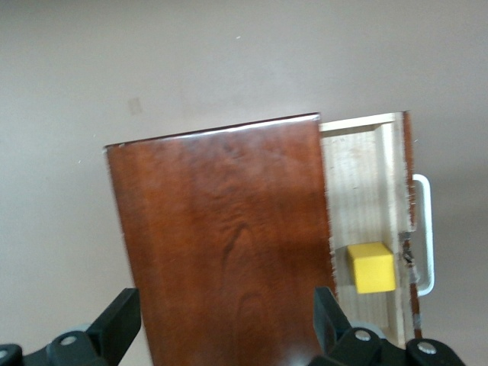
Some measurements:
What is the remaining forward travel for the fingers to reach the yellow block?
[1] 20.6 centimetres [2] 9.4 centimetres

1

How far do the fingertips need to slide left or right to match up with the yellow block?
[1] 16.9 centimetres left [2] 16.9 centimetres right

2

